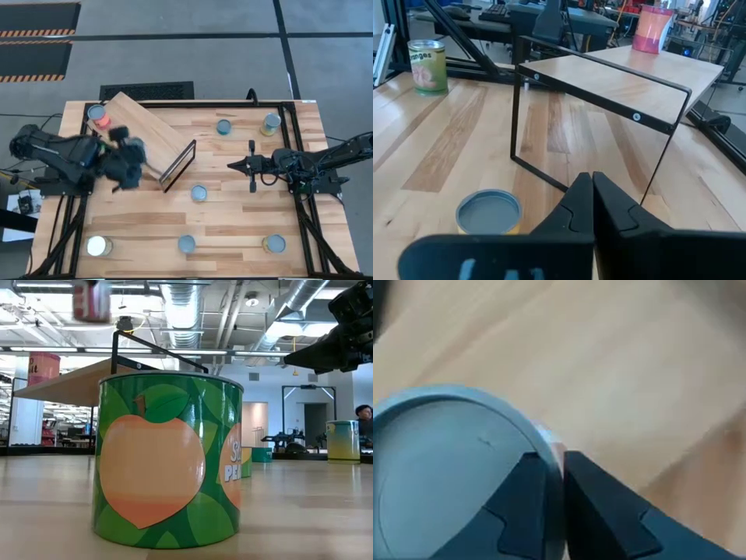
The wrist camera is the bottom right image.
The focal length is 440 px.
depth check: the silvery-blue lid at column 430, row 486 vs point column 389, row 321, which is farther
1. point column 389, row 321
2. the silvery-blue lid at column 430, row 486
1
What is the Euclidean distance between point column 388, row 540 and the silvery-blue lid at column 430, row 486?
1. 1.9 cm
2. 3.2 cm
1
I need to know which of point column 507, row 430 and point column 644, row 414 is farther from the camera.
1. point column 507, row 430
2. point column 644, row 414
2
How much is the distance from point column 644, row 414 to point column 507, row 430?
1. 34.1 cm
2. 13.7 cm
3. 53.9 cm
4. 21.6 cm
2
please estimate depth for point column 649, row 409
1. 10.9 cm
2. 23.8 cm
2
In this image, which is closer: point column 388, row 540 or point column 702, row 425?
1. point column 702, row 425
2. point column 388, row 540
2
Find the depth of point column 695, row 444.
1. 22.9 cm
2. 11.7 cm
1
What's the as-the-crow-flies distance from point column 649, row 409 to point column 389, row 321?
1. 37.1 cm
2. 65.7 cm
1
